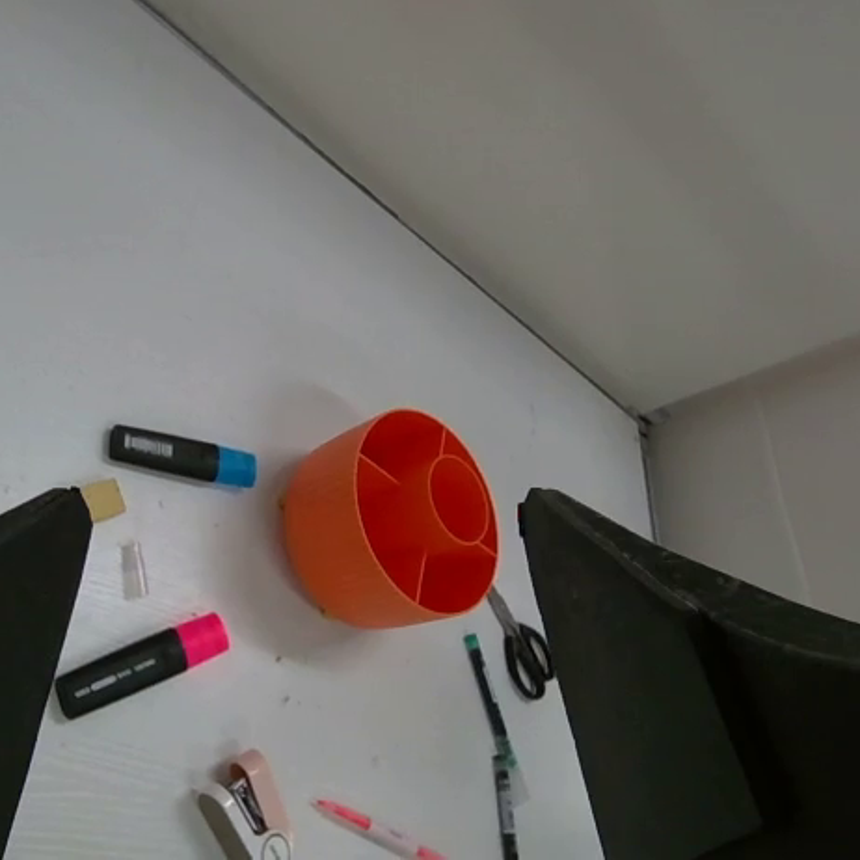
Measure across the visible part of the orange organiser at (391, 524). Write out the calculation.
True span ≈ 14.1 cm
Edge pixels: (298, 571), (484, 485)
Span in the image = sqrt((484 - 298)^2 + (571 - 485)^2) = 205 px
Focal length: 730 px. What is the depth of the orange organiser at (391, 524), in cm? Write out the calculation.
Depth = focal length * true span / span in the image = 730 * 14.1 / 205 = 50.2 cm
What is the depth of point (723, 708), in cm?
7.6
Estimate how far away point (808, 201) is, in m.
0.73
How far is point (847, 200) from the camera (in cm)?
72.4
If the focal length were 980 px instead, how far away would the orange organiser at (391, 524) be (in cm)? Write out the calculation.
Depth = focal length * true span / span in the image = 980 * 14.1 / 205 = 67.4 cm
